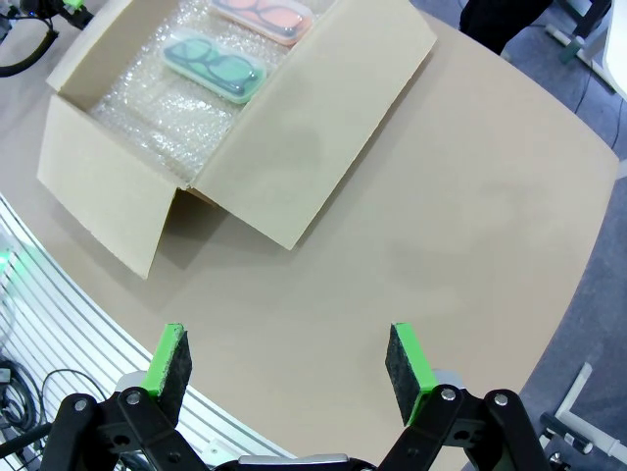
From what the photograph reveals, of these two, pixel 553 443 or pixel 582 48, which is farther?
pixel 582 48

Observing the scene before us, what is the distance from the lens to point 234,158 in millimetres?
326

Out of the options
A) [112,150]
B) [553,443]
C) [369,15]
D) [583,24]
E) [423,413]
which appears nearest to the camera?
[423,413]

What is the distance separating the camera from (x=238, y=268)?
40.8cm

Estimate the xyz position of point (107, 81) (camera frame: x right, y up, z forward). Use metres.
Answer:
(-0.286, 0.222, 0.397)

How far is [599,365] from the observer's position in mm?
1169

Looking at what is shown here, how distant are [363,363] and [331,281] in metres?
0.103

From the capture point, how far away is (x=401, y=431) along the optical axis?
382 millimetres

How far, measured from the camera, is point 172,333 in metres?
0.127

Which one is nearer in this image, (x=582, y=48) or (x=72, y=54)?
(x=72, y=54)

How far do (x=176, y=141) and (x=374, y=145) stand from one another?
248 millimetres

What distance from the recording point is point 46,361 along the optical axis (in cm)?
42.6

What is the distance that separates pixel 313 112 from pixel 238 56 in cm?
16.0

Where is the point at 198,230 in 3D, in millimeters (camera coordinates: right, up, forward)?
(-141, 15, 416)

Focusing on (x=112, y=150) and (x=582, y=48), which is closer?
(x=112, y=150)

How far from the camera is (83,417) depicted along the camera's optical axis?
7.8 cm

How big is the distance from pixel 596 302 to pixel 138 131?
172.5 cm

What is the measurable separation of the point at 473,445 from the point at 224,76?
0.438 meters

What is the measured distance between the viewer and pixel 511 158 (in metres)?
0.398

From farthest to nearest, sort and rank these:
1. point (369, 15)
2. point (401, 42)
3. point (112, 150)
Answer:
1. point (401, 42)
2. point (369, 15)
3. point (112, 150)

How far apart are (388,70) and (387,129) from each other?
2.86 inches

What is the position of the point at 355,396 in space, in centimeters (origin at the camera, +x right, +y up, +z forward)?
(4.8, -18.1, 38.9)

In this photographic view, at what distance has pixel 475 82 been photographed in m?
0.409
